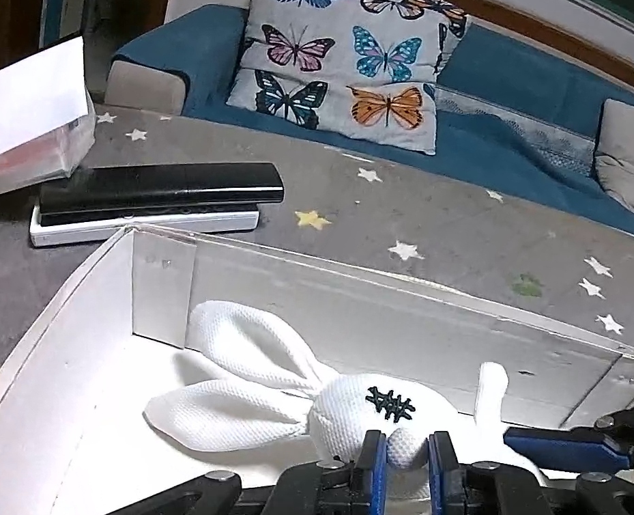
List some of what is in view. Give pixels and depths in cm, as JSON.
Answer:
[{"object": "tissue pack", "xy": [5, 128], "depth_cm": 26.0}, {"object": "white cloth rabbit", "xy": [363, 408], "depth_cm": 16.0}, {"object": "white box", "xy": [63, 346], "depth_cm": 16.7}, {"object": "grey table", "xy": [438, 223], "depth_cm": 40.4}, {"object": "blue sofa", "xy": [513, 114], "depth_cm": 161.2}, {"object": "butterfly cushion", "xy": [349, 52], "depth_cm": 134.3}]

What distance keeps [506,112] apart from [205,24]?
1.024 metres

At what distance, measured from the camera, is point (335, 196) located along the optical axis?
0.400 m

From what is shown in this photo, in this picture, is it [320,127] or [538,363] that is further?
[320,127]

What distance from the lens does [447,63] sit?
156.9 centimetres

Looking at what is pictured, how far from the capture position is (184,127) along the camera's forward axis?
17.74 inches

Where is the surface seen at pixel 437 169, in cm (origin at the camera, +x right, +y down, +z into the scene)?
(31.1, -23.8, 130.5)

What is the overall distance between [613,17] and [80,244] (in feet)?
8.133

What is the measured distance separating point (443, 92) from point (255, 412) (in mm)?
1613

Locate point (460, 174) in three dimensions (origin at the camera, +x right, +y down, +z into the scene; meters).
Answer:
(0.378, -0.227, 1.309)

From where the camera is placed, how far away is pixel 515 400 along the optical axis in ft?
0.759

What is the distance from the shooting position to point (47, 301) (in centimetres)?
25.0

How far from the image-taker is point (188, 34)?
1156mm

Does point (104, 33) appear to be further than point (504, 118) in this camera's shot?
Yes

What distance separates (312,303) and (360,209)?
0.190 meters

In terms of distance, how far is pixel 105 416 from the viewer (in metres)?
0.202

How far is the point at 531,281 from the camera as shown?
36.6cm

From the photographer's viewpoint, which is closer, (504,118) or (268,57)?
(268,57)
